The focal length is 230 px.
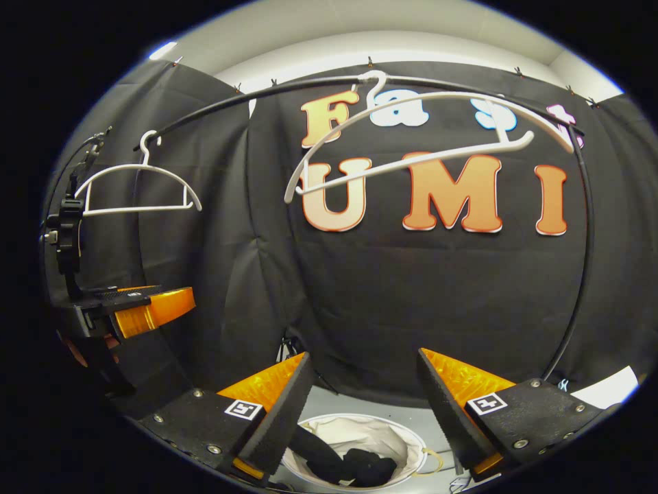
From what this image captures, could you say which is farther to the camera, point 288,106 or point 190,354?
point 288,106

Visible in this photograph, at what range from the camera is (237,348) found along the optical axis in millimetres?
904

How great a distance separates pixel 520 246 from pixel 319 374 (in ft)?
4.034

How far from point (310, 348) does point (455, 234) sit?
933 mm

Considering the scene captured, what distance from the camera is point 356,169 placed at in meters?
0.842

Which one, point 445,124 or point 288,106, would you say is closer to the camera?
point 445,124

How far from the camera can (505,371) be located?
1.972 ft

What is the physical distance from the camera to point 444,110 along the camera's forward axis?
641mm

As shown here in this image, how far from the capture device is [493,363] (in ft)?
2.080

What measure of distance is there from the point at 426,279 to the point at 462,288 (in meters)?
0.147

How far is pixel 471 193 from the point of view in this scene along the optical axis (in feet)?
2.144

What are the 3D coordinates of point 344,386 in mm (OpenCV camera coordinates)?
(57, 902, 1020)

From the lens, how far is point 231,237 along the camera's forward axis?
3.170 ft

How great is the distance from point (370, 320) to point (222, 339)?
70.3cm

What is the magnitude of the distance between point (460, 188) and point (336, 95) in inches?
29.69

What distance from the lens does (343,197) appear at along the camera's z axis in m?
0.894

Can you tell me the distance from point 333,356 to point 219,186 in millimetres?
1121

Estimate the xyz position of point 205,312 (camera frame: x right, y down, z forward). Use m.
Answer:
(-0.565, 0.323, 0.841)

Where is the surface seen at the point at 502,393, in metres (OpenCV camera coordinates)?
(0.071, 0.072, 0.051)

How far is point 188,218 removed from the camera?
2.692ft
